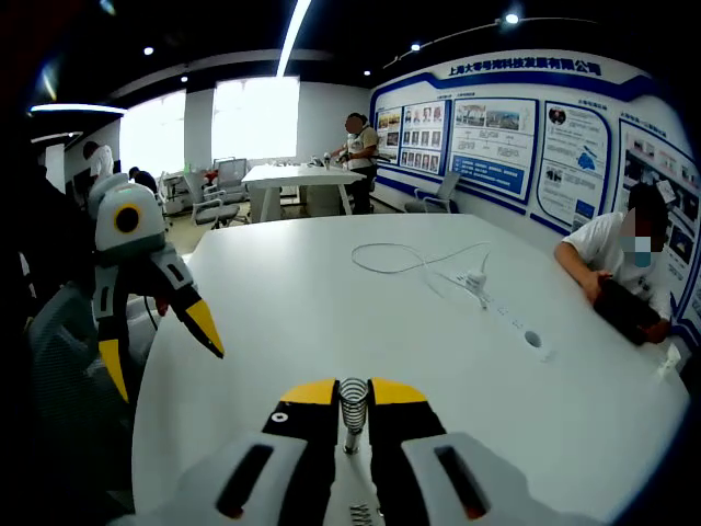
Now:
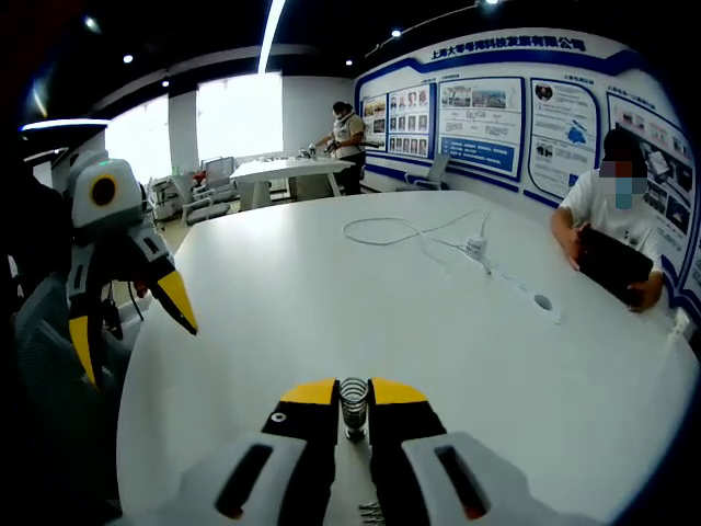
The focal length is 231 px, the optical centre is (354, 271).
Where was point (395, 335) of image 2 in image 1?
[392, 365]
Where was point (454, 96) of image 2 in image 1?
[468, 115]
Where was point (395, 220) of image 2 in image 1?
[402, 246]
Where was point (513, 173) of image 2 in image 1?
[521, 196]
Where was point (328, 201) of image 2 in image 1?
[337, 219]
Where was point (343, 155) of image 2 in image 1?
[355, 166]
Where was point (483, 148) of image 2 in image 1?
[494, 169]
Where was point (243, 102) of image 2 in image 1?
[260, 104]
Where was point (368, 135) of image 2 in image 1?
[381, 147]
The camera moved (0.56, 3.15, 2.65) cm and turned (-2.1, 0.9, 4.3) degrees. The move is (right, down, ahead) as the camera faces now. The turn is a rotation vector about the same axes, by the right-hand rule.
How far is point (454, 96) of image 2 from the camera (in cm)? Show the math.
Match in image 1: (468, 115)
Lens distortion: too large to triangulate
Depth ~ 189.0 cm
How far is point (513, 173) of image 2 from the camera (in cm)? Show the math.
Match in image 1: (521, 196)
Lens distortion: too large to triangulate
Depth ~ 164.8 cm
